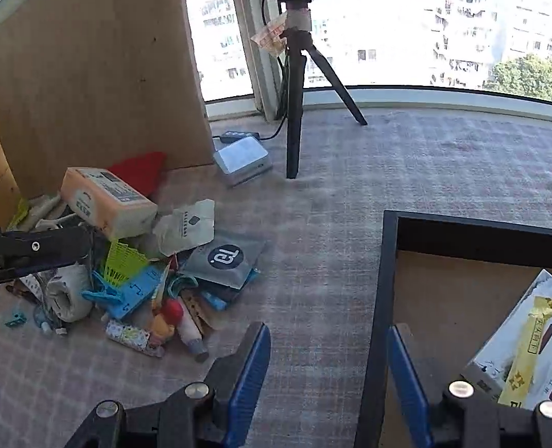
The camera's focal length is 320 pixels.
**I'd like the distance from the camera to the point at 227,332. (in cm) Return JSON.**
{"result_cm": 28.5}

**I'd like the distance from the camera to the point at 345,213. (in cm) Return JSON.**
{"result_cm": 35.2}

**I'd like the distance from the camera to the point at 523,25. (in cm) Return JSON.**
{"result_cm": 33.8}

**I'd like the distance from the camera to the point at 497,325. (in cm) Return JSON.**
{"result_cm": 22.3}

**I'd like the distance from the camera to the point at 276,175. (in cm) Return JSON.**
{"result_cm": 42.0}

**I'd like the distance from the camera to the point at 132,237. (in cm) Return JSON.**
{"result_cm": 37.9}

